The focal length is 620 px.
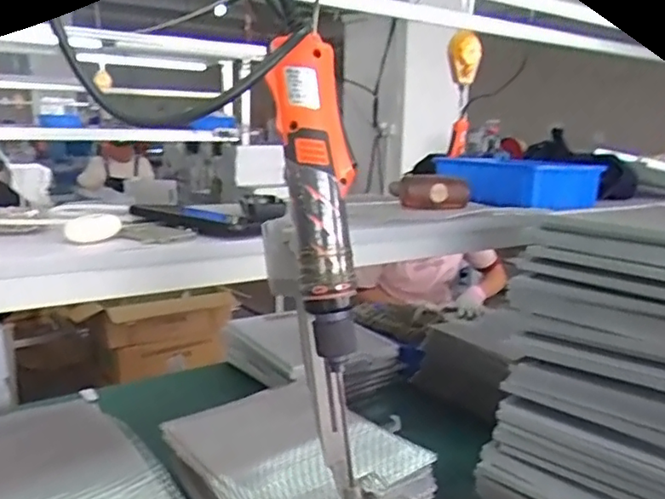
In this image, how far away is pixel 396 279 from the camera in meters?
2.055

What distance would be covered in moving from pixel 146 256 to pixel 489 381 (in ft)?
2.388

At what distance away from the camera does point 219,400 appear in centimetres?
146.0

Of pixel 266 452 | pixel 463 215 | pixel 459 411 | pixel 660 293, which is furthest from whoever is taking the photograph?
pixel 459 411

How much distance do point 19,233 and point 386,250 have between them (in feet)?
1.901

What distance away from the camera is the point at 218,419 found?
3.679 ft

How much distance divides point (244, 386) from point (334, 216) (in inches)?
43.24

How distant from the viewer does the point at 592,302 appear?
673mm

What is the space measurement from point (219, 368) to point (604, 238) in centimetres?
100.9

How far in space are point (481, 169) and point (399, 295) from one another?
44.24 inches

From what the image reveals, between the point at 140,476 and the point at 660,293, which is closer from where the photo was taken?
the point at 660,293

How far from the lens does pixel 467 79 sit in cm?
147.7

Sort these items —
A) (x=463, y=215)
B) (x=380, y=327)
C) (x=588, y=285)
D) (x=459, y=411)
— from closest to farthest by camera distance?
(x=588, y=285) → (x=463, y=215) → (x=459, y=411) → (x=380, y=327)

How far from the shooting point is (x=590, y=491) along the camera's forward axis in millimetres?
697

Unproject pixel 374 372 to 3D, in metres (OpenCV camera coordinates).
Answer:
(0.091, 0.269, 1.345)

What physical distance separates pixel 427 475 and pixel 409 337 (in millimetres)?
610

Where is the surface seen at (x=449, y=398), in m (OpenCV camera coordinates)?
(0.244, 0.311, 1.288)

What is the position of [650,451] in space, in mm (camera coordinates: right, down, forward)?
(335, 213, 649)

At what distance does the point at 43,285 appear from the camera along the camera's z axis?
57.2 centimetres

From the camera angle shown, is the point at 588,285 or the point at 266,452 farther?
the point at 266,452

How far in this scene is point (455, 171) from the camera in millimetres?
1089

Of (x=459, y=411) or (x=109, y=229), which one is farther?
(x=459, y=411)

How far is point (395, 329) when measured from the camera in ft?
4.972
